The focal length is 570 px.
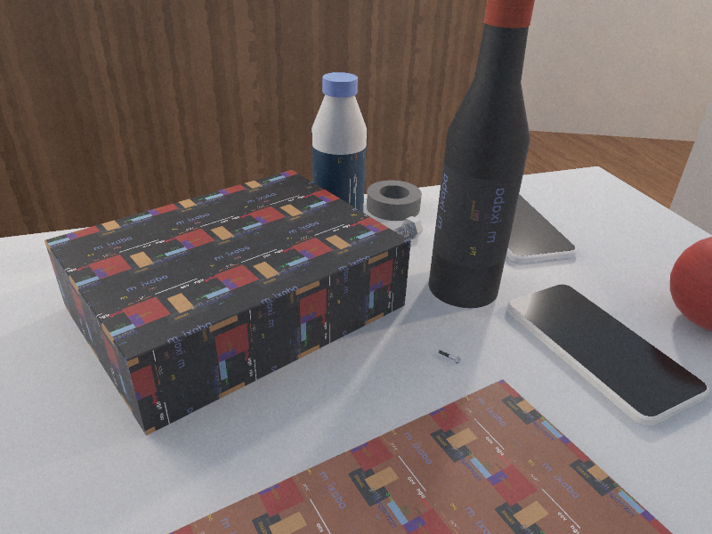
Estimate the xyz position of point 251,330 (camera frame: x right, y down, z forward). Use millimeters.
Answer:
(-67, 41, 367)

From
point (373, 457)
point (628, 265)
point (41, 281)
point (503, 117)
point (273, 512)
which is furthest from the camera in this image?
point (628, 265)

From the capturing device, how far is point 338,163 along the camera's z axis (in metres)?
0.51

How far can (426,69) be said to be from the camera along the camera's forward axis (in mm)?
916

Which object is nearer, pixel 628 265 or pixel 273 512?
pixel 273 512

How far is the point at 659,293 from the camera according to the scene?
1.623 feet

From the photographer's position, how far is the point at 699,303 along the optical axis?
42.7 centimetres

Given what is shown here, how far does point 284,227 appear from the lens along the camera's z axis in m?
0.44

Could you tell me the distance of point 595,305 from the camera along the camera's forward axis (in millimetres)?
463

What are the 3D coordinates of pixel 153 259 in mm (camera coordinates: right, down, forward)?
(-143, -5, 400)

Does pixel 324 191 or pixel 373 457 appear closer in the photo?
pixel 373 457

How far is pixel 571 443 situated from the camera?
340 millimetres

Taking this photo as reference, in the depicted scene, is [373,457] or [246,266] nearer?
[373,457]

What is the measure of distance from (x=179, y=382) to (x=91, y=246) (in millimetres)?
135

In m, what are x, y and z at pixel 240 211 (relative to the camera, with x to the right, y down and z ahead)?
(-0.094, -0.045, 0.463)

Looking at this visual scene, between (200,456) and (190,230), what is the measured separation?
0.572 feet

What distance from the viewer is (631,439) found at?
1.181 ft

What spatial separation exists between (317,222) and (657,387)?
27.2 cm

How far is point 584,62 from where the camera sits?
8.504 ft

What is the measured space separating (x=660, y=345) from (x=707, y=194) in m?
0.44

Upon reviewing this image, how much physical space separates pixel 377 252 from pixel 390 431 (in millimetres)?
132

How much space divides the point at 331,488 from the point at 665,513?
18.7 cm

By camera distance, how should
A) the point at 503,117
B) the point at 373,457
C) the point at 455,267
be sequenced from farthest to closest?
the point at 455,267, the point at 503,117, the point at 373,457
